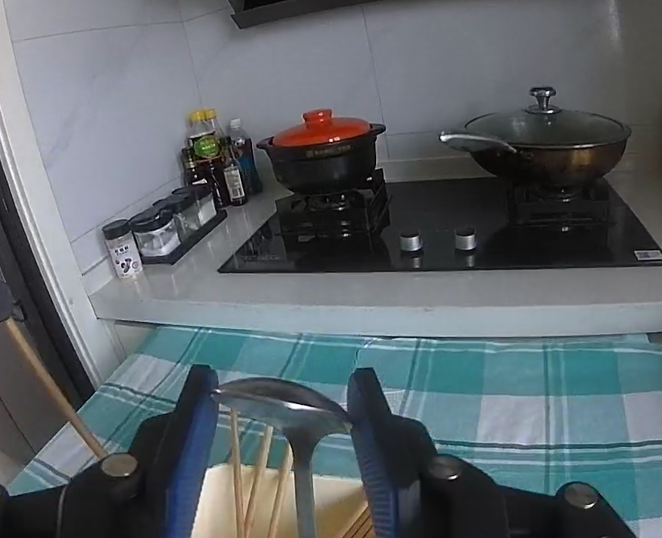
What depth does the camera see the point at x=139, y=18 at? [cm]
90.4 centimetres

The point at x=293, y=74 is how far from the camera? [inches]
42.5 inches

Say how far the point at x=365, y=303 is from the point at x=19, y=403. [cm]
106.8 centimetres

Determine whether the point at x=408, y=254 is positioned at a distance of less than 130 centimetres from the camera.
yes

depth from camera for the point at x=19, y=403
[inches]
41.6 inches

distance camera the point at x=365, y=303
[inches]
25.1 inches

